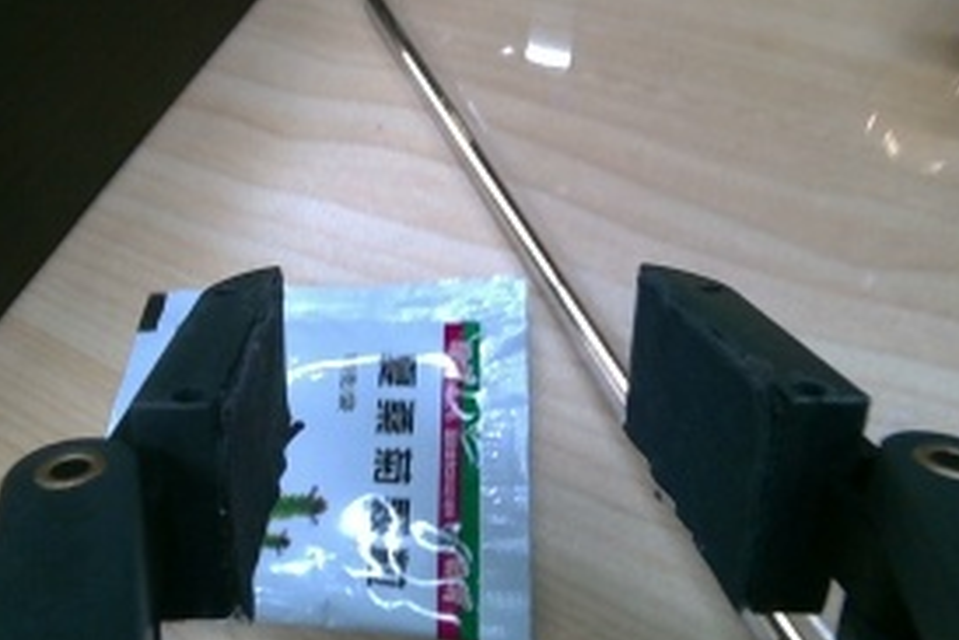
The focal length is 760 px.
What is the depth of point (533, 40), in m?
0.198
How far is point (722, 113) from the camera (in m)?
0.181
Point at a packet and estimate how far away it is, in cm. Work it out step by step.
Pixel: (397, 533)
Endpoints: (393, 288), (393, 631)
Apparent size = 631 - 288 = 343 px
Real size ≈ 6.5 cm
Distance = focal length × real size / apparent size = 760 × 6.5 / 343 = 14.4 cm
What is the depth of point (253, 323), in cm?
8.5
